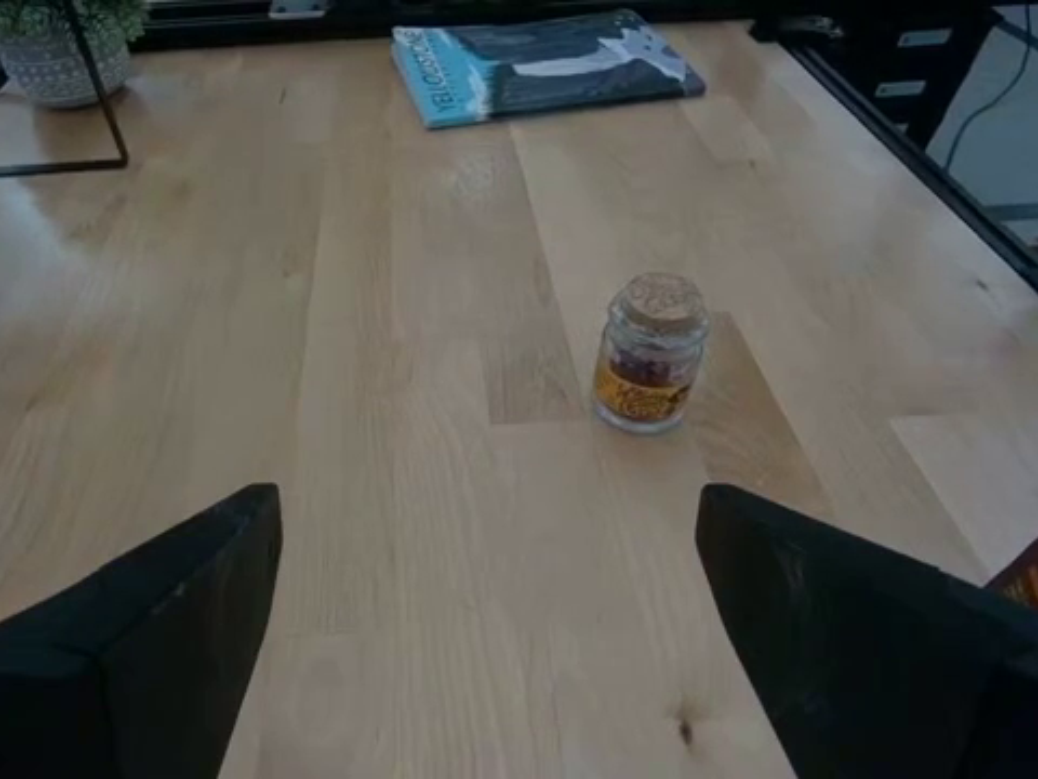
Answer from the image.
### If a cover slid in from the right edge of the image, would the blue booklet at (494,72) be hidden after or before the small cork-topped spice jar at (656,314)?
after

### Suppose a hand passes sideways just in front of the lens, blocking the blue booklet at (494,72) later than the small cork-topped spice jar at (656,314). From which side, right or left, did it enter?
right

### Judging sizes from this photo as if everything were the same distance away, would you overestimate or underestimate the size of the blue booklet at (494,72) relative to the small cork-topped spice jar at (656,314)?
underestimate

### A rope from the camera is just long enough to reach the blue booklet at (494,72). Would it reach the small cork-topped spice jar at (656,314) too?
yes

